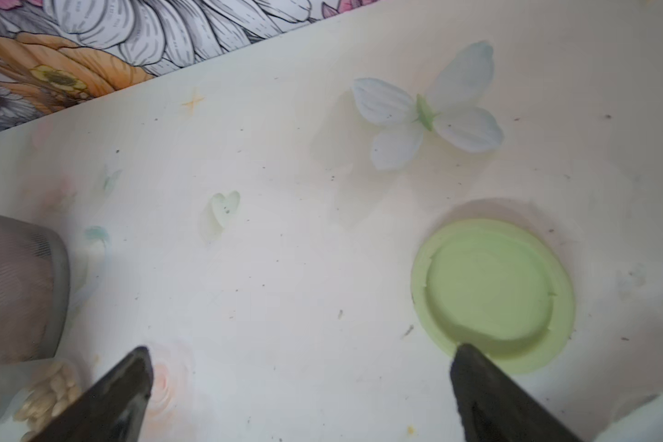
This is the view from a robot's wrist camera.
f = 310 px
(1) Would the fingertips overshoot the light green lid if the gripper advanced 5 cm?
1) No
2) Yes
Solution: 1
(2) Gripper to the right of the light green lid?
1) Yes
2) No
Solution: 2
